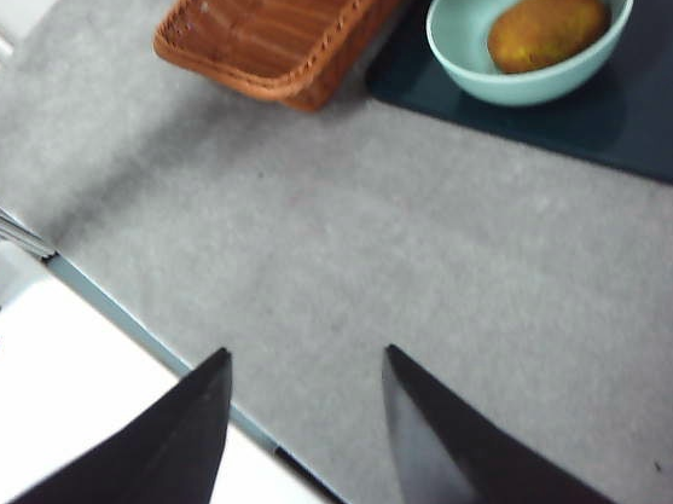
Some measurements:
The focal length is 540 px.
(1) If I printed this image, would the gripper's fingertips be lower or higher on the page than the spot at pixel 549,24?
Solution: The gripper's fingertips are lower in the image.
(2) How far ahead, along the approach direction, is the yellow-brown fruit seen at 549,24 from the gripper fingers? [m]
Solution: 0.258 m forward.
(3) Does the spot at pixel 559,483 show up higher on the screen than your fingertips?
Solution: No.
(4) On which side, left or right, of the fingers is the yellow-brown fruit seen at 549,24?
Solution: The answer is right.
